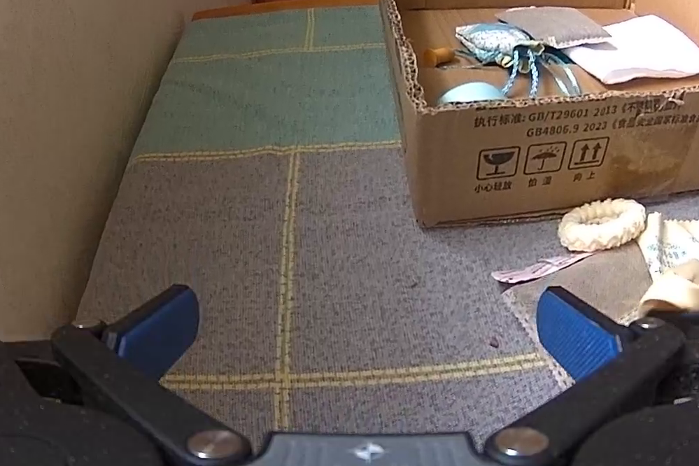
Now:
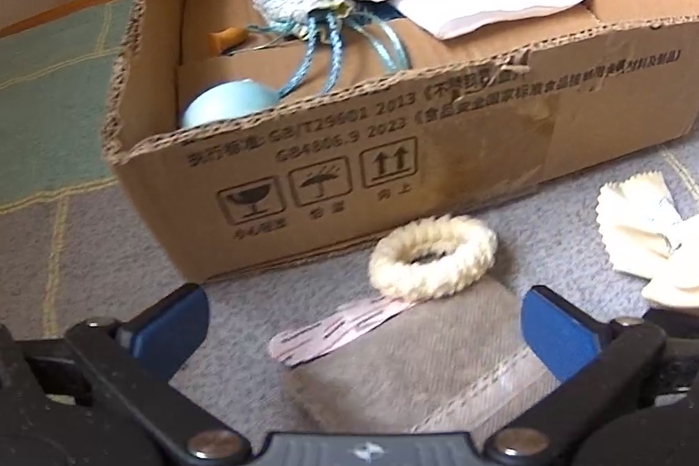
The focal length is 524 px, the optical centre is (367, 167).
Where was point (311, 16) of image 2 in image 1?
[516, 49]
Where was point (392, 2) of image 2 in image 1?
[566, 51]
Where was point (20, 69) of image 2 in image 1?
[228, 48]
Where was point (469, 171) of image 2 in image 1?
[631, 171]
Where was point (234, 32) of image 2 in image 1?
[446, 51]
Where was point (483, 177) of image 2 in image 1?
[638, 178]
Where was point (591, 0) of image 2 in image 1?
out of view
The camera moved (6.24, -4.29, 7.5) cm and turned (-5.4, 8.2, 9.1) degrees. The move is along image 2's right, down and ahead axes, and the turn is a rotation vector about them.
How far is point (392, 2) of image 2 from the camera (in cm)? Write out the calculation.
In image 1: (566, 51)
Lens distortion: too large to triangulate
Estimated depth ≈ 29.5 cm
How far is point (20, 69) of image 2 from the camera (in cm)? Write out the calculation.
In image 1: (228, 48)
Lens distortion: too large to triangulate
Estimated depth ≈ 32.0 cm
